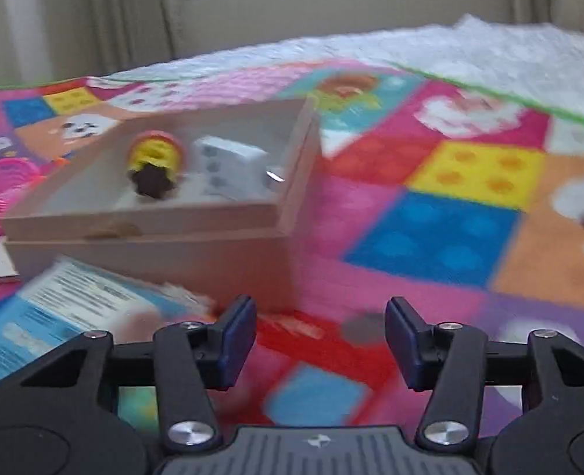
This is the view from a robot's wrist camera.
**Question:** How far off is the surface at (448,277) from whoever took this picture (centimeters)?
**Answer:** 22.9 cm.

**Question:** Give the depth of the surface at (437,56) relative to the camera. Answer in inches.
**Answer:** 31.4 in.

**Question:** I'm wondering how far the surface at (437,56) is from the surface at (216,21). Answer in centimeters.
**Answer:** 156.2 cm.

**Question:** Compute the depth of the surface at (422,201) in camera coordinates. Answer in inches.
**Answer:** 12.0 in.

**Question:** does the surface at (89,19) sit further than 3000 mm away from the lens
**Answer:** No.

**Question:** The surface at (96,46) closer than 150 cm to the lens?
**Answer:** No.

